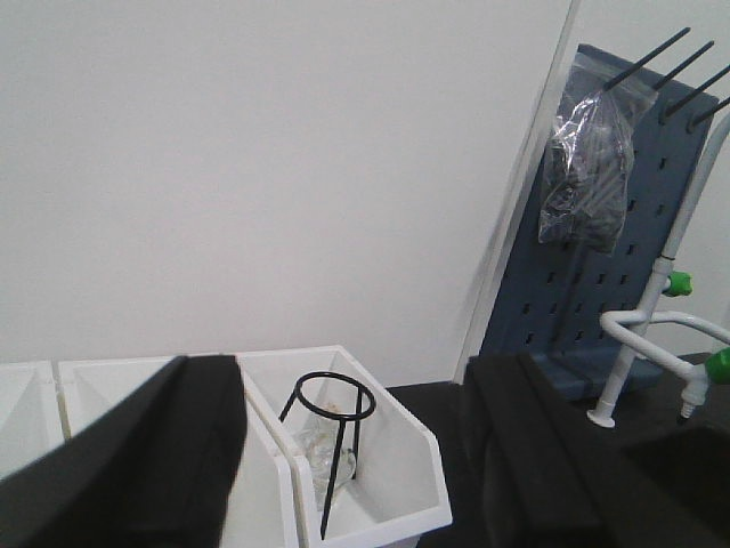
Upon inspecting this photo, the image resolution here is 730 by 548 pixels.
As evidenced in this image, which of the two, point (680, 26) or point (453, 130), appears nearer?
point (453, 130)

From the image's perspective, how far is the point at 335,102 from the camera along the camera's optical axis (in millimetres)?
641

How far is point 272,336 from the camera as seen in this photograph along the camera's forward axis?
2.325 ft

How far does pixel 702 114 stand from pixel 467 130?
0.489m

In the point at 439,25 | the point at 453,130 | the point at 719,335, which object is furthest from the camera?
the point at 719,335

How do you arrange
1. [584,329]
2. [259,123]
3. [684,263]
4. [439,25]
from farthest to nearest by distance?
[684,263], [584,329], [439,25], [259,123]

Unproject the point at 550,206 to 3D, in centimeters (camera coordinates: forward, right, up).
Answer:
(77.6, 28.1, 6.3)

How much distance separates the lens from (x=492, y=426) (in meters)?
0.104

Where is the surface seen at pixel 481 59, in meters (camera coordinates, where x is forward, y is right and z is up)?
(0.724, 0.174, 0.246)

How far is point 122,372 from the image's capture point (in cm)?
55.4

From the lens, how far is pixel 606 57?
79.7 cm

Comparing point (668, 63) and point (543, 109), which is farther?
point (668, 63)

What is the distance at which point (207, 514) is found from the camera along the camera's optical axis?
8.7 cm

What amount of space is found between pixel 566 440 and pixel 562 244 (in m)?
0.858

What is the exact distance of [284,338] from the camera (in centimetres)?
72.0

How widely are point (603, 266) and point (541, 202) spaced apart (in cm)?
26.6

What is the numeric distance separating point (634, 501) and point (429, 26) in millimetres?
663

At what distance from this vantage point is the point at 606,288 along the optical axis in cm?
100.4

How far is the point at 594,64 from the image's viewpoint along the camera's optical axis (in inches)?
31.04

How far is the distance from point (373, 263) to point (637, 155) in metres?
0.492

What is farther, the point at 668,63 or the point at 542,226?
the point at 668,63

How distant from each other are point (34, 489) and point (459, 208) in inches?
29.72

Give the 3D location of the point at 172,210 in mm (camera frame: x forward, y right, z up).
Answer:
(590, -181, 43)
